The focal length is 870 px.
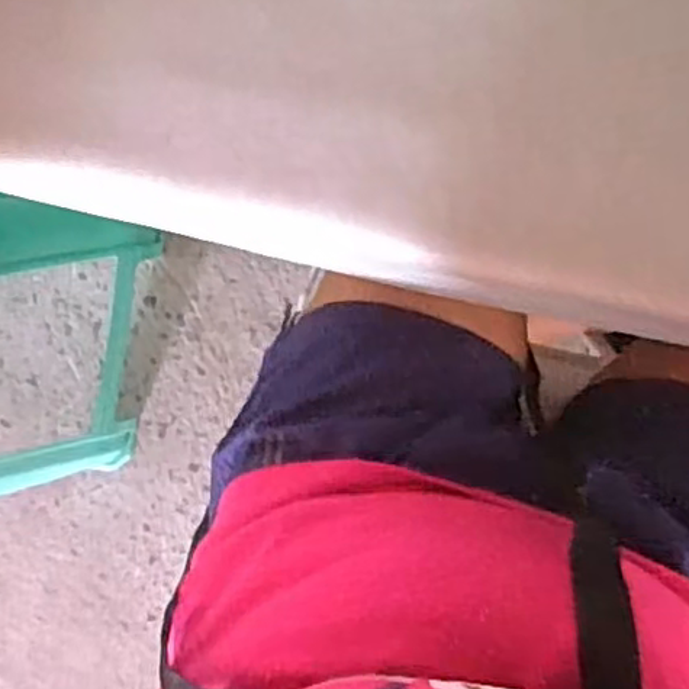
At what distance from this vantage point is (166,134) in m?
0.316

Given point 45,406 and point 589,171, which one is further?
point 45,406

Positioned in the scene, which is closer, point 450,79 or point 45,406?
point 450,79

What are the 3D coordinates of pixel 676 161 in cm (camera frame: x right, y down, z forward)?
(11.4, -6.5, 31.1)

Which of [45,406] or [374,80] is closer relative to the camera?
[374,80]

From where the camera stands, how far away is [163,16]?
31.0cm

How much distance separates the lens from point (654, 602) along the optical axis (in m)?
0.434

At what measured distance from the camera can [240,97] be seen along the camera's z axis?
0.313 m

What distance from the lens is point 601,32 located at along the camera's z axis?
308mm

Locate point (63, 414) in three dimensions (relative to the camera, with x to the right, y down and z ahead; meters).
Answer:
(-0.374, 0.090, 1.150)

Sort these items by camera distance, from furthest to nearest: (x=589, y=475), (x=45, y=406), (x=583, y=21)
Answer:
1. (x=45, y=406)
2. (x=589, y=475)
3. (x=583, y=21)

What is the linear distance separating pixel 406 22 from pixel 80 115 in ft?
0.419

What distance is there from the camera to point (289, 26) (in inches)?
12.18

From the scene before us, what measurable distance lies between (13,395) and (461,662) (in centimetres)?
90.5

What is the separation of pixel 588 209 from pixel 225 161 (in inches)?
5.13

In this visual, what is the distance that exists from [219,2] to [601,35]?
13.8 centimetres

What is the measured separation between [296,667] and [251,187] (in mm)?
205

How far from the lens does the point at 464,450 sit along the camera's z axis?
474mm

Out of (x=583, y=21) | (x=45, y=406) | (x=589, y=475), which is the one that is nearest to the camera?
(x=583, y=21)

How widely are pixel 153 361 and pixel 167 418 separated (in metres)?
0.076

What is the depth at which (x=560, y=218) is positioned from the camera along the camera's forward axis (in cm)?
31.4

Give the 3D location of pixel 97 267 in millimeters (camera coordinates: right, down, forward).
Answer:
(-328, -103, 1130)

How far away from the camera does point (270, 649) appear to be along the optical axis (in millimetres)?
404
